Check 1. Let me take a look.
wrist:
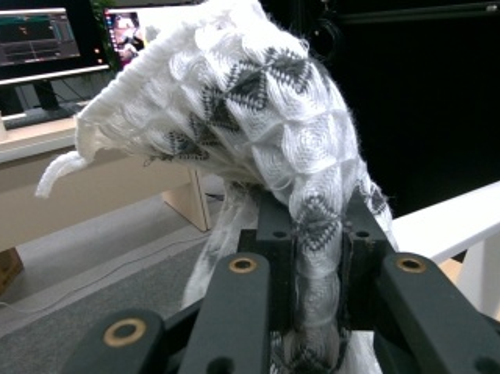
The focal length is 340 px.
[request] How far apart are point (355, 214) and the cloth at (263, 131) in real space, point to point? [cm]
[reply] 3.2 cm
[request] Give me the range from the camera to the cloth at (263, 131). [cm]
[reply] 8.3 cm
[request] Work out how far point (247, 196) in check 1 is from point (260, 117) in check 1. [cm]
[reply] 4.3 cm
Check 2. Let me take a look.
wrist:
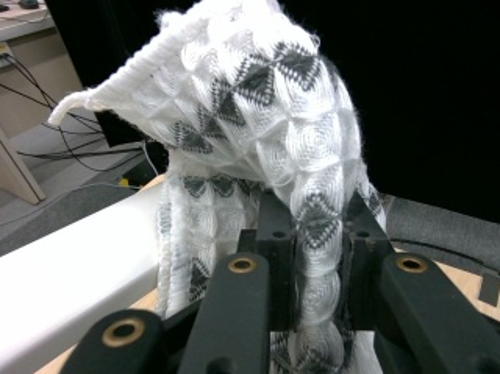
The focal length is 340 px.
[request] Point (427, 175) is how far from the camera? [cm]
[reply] 111.1 cm
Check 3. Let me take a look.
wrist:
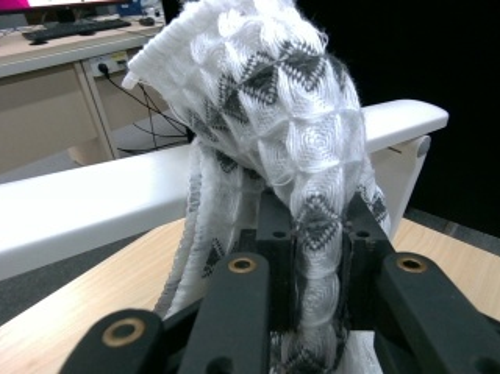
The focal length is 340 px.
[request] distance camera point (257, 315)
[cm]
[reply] 5.6 cm
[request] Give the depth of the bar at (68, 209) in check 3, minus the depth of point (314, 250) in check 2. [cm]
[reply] 3.6 cm
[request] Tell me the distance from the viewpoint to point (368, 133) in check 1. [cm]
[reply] 139.4 cm
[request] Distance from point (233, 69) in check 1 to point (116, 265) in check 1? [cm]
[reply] 186.7 cm
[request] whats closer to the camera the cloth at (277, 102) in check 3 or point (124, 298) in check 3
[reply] the cloth at (277, 102) in check 3
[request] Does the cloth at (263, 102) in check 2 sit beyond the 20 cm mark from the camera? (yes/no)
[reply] no
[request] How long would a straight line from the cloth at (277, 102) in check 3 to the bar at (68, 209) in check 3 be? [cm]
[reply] 7.9 cm
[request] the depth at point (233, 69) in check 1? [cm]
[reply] 8.4 cm
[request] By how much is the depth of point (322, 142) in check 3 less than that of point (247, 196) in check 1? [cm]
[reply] 4.0 cm
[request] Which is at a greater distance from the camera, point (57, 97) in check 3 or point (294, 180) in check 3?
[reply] point (57, 97) in check 3
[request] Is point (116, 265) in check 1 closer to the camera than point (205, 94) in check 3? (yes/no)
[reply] no
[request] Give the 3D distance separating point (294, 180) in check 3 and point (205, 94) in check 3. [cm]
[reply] 3.3 cm
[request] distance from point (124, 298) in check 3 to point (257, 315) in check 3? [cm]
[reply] 47.2 cm
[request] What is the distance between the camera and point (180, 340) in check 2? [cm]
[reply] 6.9 cm
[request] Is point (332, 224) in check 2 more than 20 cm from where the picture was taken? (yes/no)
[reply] no
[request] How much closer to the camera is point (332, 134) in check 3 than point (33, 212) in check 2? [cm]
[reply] 152.9 cm
